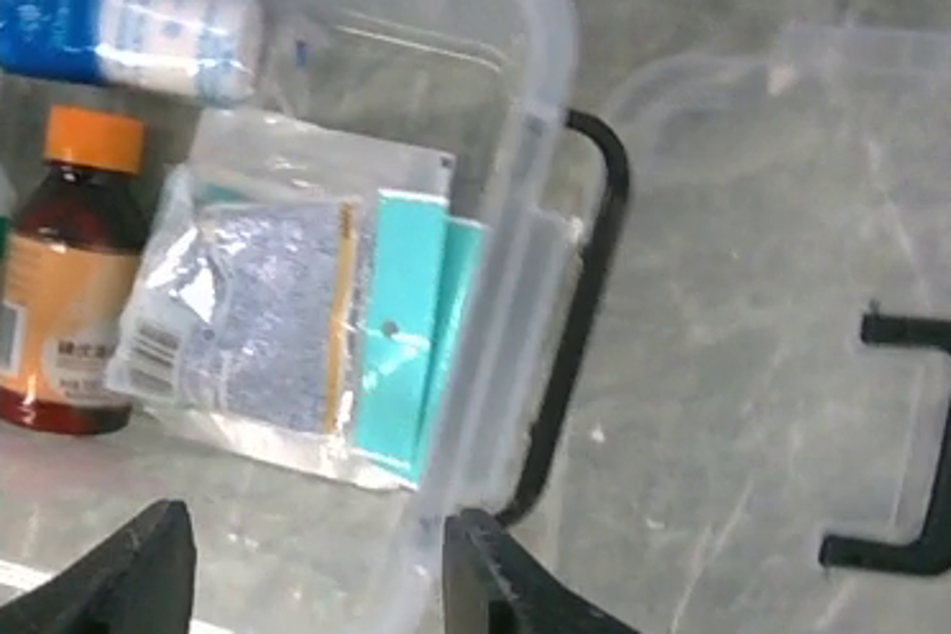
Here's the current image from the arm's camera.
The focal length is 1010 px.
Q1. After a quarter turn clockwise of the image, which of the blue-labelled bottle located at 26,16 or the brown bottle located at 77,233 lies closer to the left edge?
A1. The brown bottle.

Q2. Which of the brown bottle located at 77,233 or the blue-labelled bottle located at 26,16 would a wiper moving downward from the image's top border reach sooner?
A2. The blue-labelled bottle.

